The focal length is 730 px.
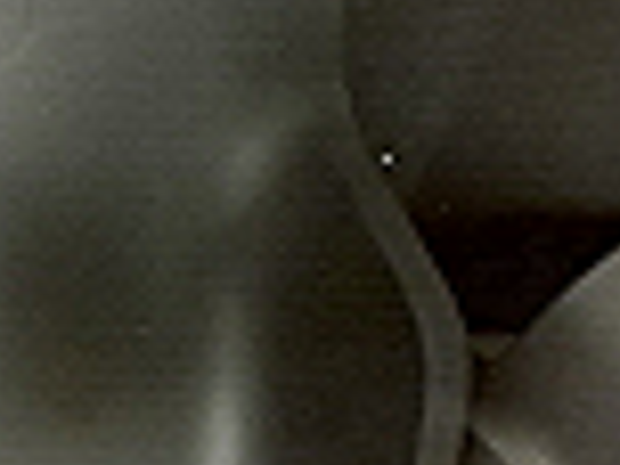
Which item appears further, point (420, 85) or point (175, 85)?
point (420, 85)

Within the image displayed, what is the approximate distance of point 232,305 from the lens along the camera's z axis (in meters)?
0.171

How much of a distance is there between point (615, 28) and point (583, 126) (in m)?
0.034

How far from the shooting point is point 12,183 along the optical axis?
150mm

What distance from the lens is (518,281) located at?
0.260 metres

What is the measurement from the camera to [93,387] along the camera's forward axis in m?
0.163

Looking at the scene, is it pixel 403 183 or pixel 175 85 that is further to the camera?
pixel 403 183

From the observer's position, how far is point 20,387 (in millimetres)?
155

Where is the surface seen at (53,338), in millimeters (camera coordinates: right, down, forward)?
(-58, 24, 158)

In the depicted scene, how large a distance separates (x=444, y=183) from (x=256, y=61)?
0.090 metres

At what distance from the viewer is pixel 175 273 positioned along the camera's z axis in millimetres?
168

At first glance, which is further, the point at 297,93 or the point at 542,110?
the point at 542,110

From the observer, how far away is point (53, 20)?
151 mm

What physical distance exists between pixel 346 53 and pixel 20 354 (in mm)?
126

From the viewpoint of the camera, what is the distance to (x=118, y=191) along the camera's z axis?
161mm

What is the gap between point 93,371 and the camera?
6.39 inches

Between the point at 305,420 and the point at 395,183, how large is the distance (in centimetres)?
9.0

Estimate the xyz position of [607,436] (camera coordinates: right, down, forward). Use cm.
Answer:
(5.7, 4.0, 15.5)

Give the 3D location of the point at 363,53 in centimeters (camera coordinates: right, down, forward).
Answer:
(1.4, -5.2, 22.3)

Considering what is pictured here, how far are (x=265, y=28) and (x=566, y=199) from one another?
0.136 m

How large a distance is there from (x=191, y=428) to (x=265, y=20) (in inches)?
3.85
